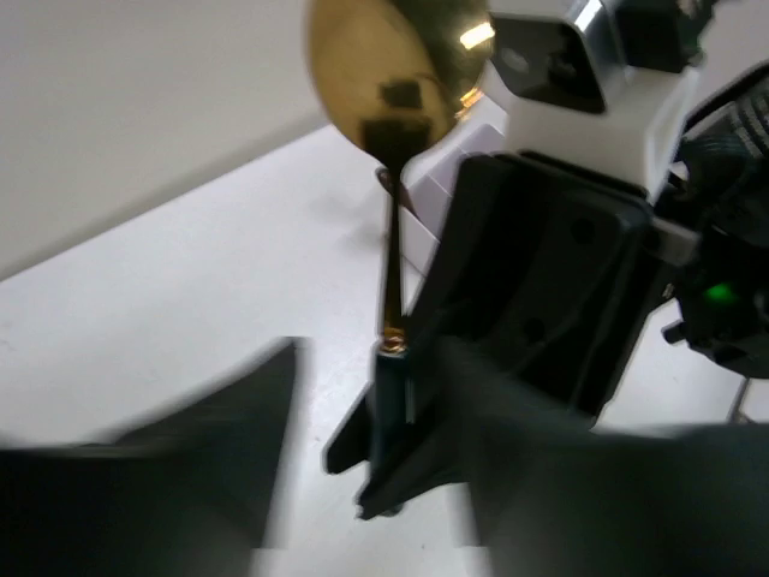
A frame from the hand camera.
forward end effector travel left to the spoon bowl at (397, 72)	0.04 m
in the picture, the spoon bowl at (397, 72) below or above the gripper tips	above
